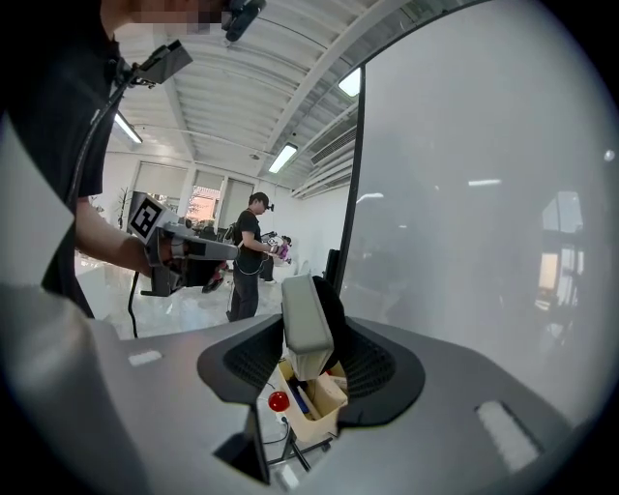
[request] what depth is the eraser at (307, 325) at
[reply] Close to 7.1cm.
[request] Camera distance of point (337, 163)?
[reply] Roughly 236.5cm.
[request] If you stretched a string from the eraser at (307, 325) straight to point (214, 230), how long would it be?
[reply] My estimate is 434.1cm.
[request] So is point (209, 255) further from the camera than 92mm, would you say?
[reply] yes
